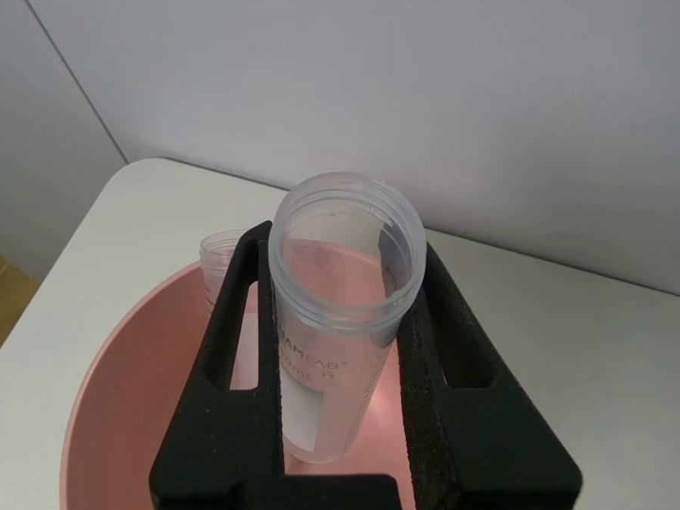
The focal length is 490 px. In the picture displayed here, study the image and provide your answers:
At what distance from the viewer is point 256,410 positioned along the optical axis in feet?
0.245

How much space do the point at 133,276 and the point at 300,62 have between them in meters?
0.156

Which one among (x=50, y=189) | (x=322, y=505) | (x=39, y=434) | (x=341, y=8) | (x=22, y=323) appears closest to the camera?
(x=322, y=505)

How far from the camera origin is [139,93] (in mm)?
262

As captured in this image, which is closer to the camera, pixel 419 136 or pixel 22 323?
pixel 419 136

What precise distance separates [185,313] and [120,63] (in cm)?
14.1

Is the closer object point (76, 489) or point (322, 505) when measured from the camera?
point (322, 505)

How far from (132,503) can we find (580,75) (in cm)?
22.4

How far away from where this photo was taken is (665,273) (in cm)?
25.6

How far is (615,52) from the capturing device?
16.5 cm

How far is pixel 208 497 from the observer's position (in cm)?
6.3

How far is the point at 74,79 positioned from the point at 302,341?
0.250 metres

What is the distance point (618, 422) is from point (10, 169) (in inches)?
19.28

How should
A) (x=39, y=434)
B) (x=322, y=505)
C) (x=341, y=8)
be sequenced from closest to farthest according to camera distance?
(x=322, y=505)
(x=341, y=8)
(x=39, y=434)

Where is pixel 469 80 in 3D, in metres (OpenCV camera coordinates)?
(0.049, -0.066, 0.191)

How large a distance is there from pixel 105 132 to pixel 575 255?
29.2 cm

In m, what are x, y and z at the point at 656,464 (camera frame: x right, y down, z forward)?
(0.139, 0.093, 0.230)

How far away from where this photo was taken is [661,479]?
0.228 m

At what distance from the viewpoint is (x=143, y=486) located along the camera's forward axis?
0.617 feet

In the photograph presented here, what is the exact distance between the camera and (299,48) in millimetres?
202

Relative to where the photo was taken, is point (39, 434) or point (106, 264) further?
point (106, 264)

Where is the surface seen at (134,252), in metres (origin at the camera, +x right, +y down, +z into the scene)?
(-0.123, -0.001, 0.284)

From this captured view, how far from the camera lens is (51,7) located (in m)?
0.224
